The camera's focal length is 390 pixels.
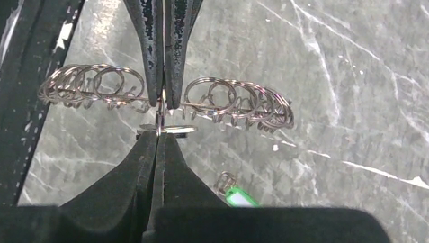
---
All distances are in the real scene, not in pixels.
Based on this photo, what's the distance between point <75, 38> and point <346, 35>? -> 307 mm
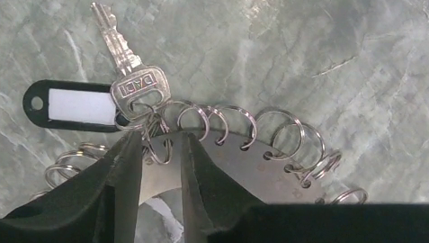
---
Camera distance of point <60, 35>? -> 160 mm
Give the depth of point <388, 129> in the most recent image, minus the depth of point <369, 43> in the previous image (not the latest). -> -266 mm
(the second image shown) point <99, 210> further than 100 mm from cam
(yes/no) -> No
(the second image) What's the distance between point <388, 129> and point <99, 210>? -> 152 mm
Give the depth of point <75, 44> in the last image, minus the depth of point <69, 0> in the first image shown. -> -259 mm
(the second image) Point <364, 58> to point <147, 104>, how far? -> 97 mm
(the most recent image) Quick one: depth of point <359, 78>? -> 179 mm
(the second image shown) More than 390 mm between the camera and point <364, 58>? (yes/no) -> No
